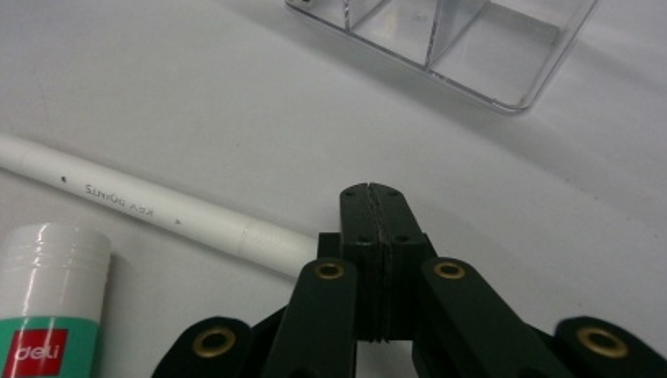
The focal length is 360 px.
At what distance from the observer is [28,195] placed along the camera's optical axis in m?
0.13

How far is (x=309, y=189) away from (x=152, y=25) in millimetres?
127

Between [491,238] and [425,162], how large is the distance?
0.03 metres

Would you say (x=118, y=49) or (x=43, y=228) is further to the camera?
(x=118, y=49)

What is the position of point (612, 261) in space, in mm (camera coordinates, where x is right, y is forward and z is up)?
(86, 107, -22)

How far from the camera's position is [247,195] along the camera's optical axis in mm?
126

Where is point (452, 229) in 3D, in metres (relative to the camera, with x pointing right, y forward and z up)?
(0.039, 0.116, -0.013)

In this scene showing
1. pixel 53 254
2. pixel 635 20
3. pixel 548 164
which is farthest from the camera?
pixel 635 20

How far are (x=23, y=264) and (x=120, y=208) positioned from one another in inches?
1.29

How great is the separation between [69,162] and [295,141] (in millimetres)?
81

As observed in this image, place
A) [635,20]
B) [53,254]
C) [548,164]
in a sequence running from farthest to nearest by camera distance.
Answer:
[635,20]
[548,164]
[53,254]

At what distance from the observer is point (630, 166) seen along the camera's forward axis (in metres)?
0.12

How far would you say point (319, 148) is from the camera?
5.31 inches

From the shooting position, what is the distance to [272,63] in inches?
6.26

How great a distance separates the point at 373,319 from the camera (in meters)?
0.08

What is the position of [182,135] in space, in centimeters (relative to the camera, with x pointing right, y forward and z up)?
(-6.0, 14.2, 2.1)

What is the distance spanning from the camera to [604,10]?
164 mm

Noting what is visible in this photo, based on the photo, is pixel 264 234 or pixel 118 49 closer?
pixel 264 234

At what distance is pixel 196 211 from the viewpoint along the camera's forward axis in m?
0.12

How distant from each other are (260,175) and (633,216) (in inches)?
4.98

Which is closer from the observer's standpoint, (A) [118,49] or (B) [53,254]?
(B) [53,254]

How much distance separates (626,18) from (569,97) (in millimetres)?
61

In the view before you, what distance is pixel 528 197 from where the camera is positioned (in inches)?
4.71
